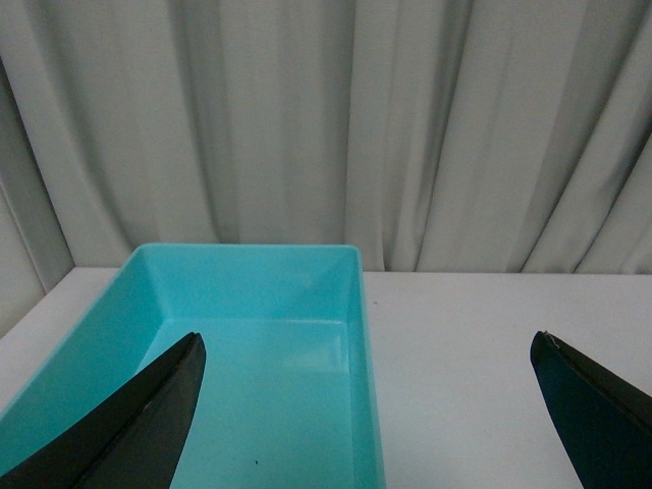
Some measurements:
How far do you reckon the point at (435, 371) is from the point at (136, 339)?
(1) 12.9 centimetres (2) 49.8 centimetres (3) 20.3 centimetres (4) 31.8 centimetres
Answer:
(4) 31.8 centimetres
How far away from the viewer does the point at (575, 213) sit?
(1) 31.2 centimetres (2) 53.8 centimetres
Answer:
(2) 53.8 centimetres
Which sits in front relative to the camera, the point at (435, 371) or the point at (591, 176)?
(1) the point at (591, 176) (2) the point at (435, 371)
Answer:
(2) the point at (435, 371)
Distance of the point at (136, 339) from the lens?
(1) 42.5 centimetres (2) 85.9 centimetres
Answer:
(1) 42.5 centimetres
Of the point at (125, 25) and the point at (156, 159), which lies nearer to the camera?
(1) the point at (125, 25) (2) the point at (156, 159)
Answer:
(1) the point at (125, 25)
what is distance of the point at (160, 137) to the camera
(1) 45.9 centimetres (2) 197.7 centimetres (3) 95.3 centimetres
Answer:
(1) 45.9 centimetres
